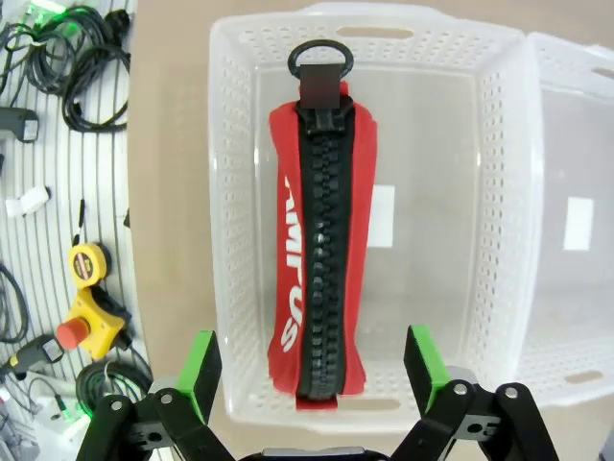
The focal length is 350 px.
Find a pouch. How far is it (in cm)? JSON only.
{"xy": [321, 260], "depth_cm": 18.4}
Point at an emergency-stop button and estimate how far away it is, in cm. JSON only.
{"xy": [87, 318], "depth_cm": 41.0}
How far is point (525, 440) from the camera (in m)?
0.07
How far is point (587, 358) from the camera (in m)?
0.26
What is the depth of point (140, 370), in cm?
48.1
